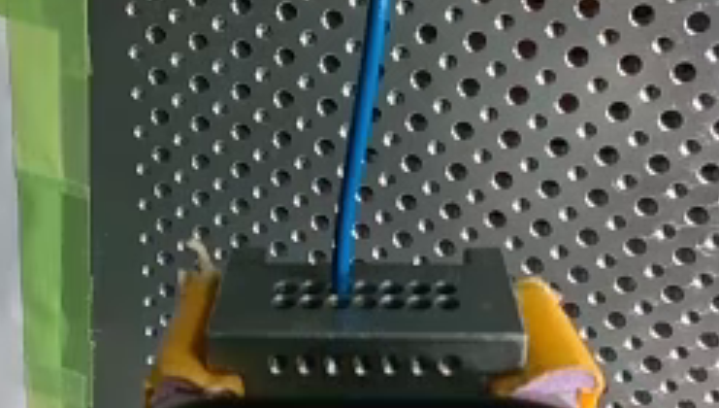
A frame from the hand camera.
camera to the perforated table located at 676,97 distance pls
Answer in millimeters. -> approx. 343 mm
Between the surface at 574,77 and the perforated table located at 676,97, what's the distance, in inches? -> approx. 1.6 in
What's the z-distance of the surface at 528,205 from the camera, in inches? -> approx. 15.2 in
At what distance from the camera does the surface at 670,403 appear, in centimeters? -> approx. 41.6 cm
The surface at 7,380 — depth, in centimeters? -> approx. 52.8 cm
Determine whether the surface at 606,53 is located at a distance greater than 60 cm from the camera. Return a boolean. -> false
